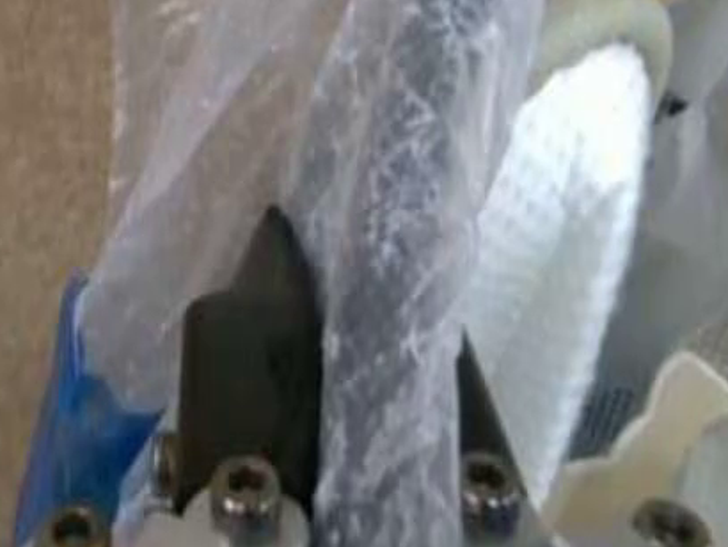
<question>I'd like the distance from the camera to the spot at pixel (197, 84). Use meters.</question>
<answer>0.123 meters</answer>
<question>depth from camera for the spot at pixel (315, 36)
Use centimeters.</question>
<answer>10.9 centimeters</answer>
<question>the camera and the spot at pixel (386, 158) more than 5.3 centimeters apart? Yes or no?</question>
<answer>yes</answer>
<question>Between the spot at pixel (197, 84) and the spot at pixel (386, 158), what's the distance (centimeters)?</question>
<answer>4.2 centimeters</answer>
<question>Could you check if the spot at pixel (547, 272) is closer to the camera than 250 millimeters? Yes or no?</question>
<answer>yes</answer>
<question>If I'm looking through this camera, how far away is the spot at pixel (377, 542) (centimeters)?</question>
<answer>8.8 centimeters</answer>
